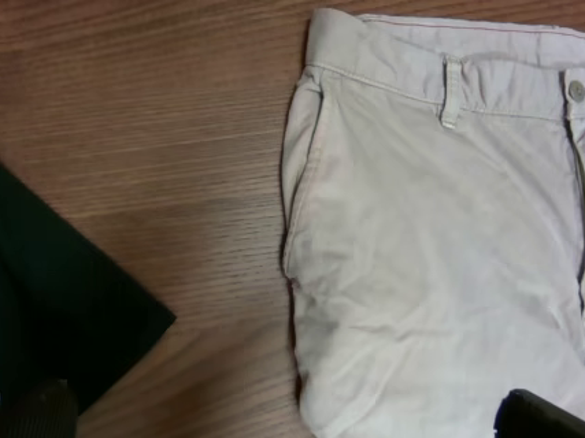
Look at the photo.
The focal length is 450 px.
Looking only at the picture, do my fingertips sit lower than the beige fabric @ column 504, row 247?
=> Yes.
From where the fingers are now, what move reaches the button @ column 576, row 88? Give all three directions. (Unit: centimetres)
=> The displacement from the fingertips to the button @ column 576, row 88 in the end-effector frame is 23.4 centimetres to the right, 3.1 centimetres up and 31.2 centimetres forward.
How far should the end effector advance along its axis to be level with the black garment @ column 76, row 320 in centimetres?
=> The gripper's remaining advance to be level with the black garment @ column 76, row 320 is 17.8 centimetres.
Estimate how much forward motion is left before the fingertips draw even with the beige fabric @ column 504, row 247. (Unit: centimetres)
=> Only counting the approach direction, the beige fabric @ column 504, row 247 is forward of the fingertip plane by 24.3 centimetres.
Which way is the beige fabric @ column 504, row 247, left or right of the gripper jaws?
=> With respect to the fingers, the beige fabric @ column 504, row 247 is located on the right.
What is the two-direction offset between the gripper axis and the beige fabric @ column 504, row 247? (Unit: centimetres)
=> Aligning the claw with the beige fabric @ column 504, row 247 in the end effector's frame takes 16.9 centimetres to the right and 8.1 centimetres down.
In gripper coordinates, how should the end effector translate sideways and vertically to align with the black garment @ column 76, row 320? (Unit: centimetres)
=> To center the black garment @ column 76, row 320 on the tool axis, the gripper moves 14.5 centimetres to the left and 10.5 centimetres down.
